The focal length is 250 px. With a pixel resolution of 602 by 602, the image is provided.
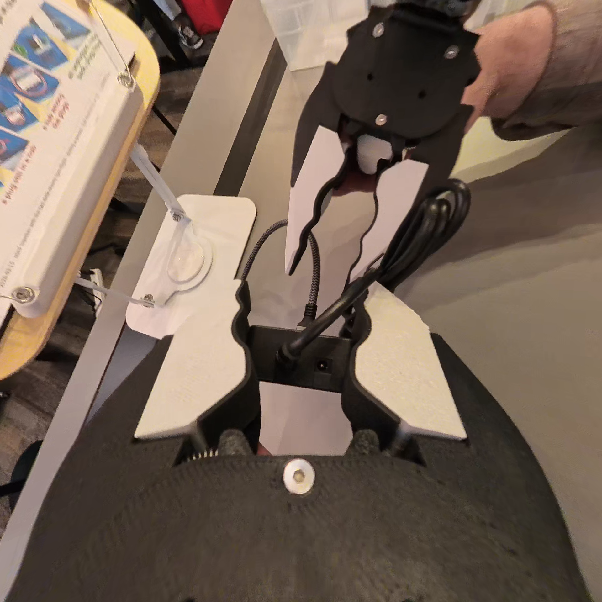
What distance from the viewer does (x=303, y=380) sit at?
0.313 feet

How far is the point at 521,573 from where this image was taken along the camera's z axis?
0.126 feet

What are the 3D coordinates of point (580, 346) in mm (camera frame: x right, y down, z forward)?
(238, 39, 214)

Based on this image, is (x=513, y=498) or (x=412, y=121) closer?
(x=513, y=498)

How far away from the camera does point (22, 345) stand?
7.33 inches

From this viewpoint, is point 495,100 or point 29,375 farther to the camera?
point 29,375

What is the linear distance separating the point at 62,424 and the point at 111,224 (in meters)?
1.83

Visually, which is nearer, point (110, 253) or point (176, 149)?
point (176, 149)

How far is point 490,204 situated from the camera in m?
0.27

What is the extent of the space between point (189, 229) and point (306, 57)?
12.60 inches

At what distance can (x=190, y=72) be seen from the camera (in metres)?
1.95

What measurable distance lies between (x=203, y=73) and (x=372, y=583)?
691mm

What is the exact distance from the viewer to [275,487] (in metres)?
0.05

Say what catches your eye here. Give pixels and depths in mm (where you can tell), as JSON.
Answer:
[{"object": "instruction board", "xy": [65, 130], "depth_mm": 200}, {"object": "clear plastic bin", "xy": [293, 32]}, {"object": "white base plate", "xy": [195, 254], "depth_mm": 362}, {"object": "black USB hub", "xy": [299, 358], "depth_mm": 95}]

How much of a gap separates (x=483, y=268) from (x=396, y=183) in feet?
0.53

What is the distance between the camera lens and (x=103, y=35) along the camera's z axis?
21.8cm

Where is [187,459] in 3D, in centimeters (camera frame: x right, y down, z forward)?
(-2.7, 3.8, 6.1)

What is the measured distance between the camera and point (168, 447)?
0.06 m
